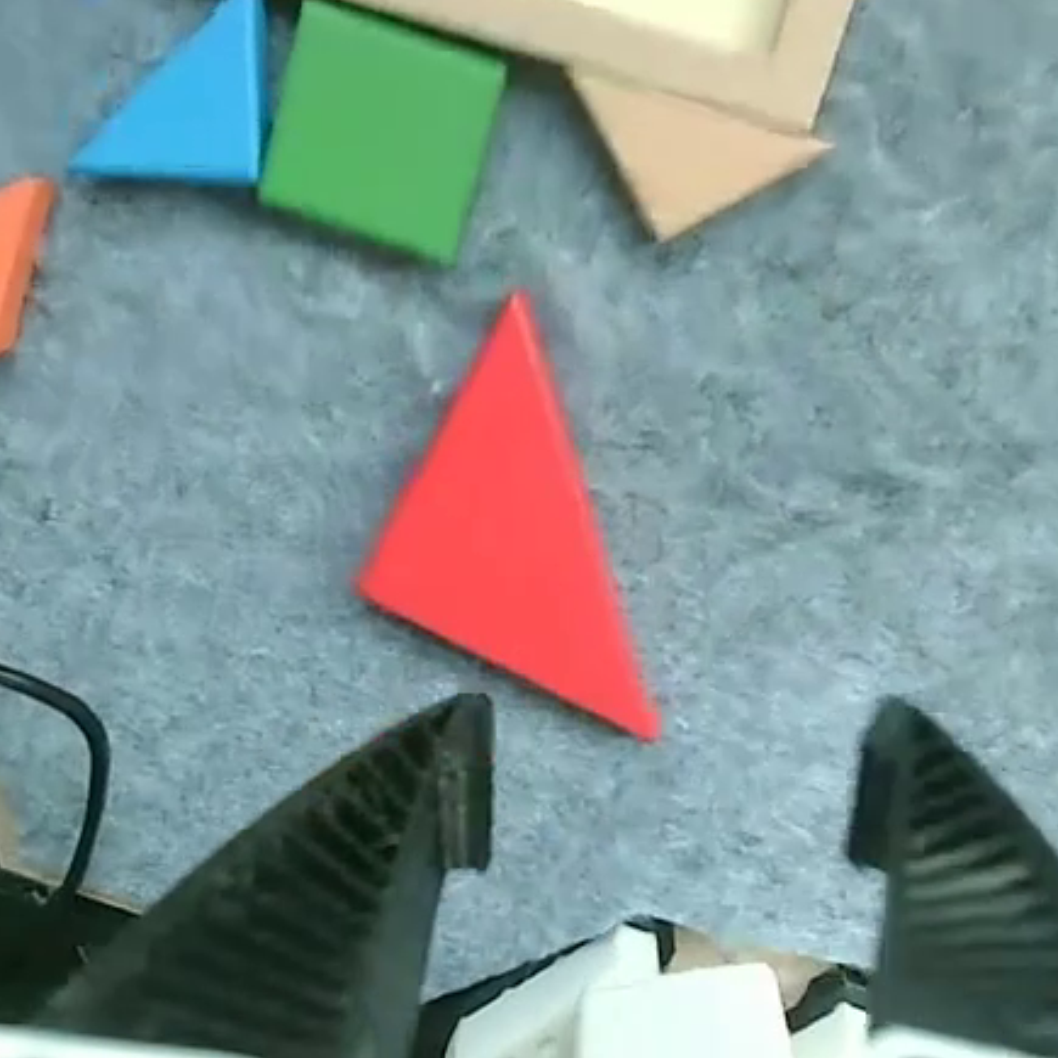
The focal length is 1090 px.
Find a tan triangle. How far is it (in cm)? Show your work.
Position in the image: (689, 159)
Opposite edges: (661, 239), (701, 104)
Size in the image = √((701 - 661)² + (239 - 104)²) = 141 px
Actual size ≈ 2.3 cm
Distance from the camera = focal length · actual size / size in the image = 1090 · 2.3 / 141 = 17.8 cm
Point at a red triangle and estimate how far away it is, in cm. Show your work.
Position in the image: (490, 555)
Opposite edges: (361, 586), (591, 514)
Size in the image = √((591 - 361)² + (586 - 514)²) = 241 px
Actual size ≈ 4.8 cm
Distance from the camera = focal length · actual size / size in the image = 1090 · 4.8 / 241 = 21.7 cm
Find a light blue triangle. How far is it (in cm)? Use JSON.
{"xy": [198, 117], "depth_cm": 18.8}
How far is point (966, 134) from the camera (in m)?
0.192
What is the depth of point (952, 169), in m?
0.194
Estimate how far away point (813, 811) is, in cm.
23.1
